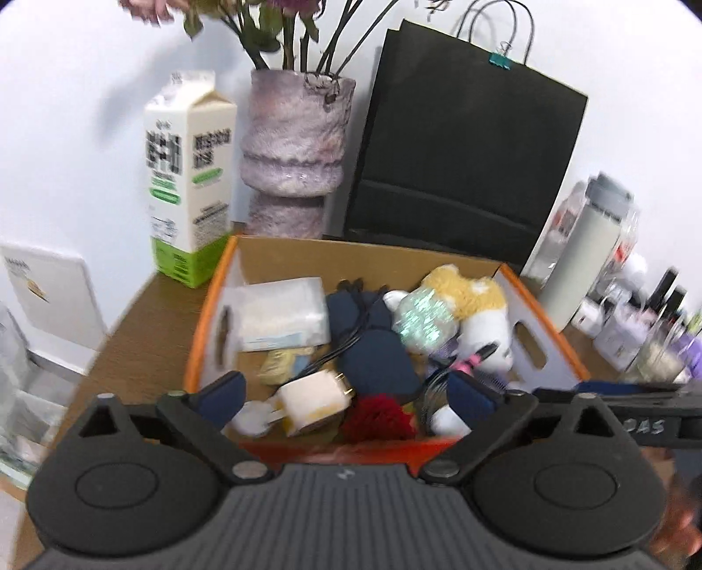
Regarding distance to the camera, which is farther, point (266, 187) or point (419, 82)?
point (266, 187)

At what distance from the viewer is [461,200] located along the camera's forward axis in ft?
1.21

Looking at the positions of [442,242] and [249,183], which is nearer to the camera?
[249,183]

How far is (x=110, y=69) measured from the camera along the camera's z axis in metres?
0.34

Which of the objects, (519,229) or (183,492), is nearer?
(183,492)

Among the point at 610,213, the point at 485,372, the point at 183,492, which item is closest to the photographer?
the point at 183,492

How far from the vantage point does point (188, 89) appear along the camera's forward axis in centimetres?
23.2

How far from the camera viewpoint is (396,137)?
0.33 metres

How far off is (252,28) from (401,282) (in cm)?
32.9

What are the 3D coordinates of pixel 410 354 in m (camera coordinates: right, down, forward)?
(0.059, 0.057, 0.302)

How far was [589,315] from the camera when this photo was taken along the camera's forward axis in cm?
42.4

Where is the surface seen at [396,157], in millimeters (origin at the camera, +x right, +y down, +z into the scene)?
(54, -153, 343)

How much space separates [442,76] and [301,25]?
0.521 feet

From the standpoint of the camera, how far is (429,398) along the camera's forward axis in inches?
10.46

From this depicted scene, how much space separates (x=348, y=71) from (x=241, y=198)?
0.24m

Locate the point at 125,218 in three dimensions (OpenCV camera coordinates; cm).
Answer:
(-42.0, -14.4, 50.5)

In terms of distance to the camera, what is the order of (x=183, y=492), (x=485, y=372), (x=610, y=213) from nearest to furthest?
(x=183, y=492), (x=485, y=372), (x=610, y=213)

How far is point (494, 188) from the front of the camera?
35.5 centimetres

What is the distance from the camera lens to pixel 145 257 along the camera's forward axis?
1.826 feet

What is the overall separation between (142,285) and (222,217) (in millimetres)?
399

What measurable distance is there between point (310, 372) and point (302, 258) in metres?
0.13

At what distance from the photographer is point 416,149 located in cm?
33.7

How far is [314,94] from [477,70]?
0.18 meters
